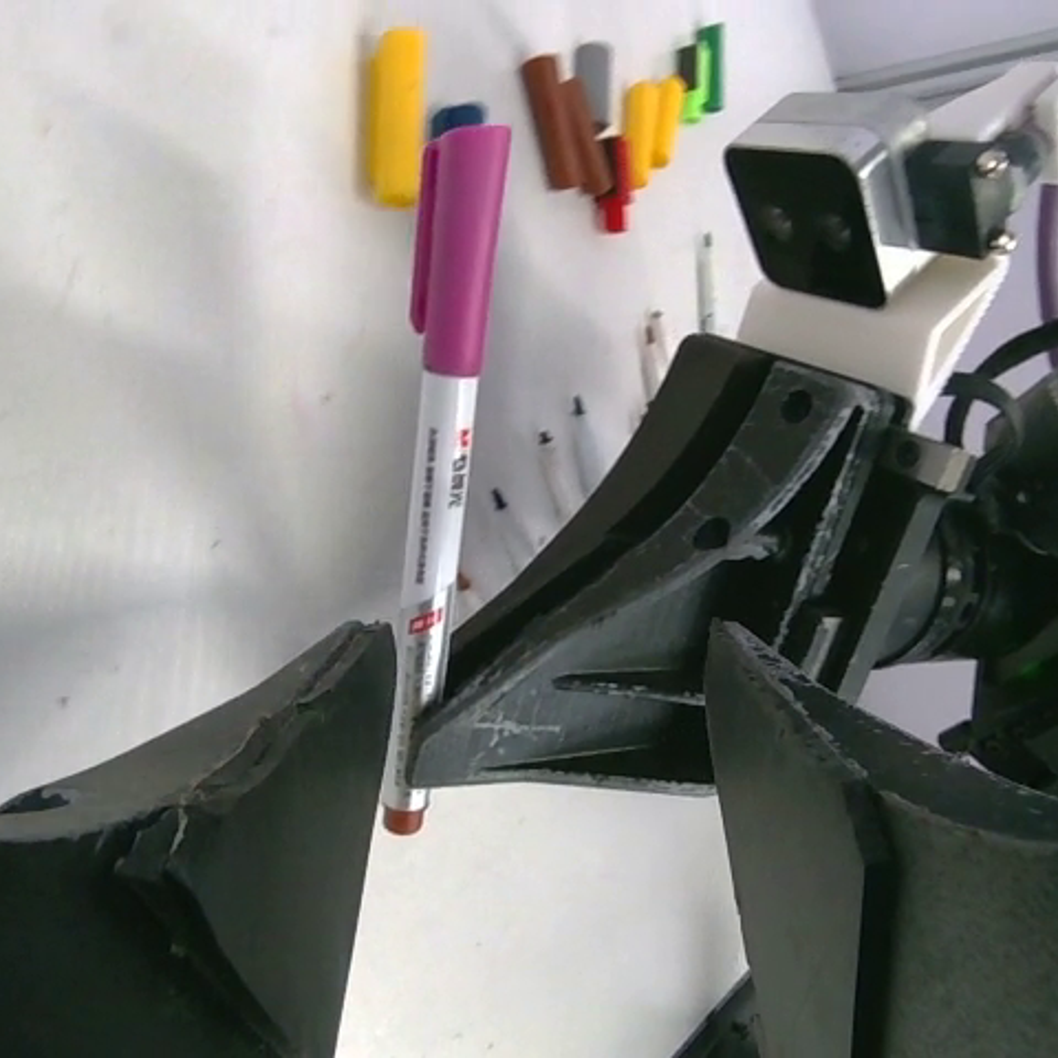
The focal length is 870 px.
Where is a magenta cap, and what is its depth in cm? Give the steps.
Pixel: (466, 164)
Opposite edges: (439, 374), (469, 127)
Size in pixels = √((469 − 439)² + (374 − 127)²) = 249 px
Physical size ≈ 3.9 cm
Depth = focal length × physical size / size in pixels = 870 × 3.9 / 249 = 13.6 cm
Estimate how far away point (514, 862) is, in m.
0.280
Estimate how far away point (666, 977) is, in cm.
40.4
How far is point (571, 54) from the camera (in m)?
0.314
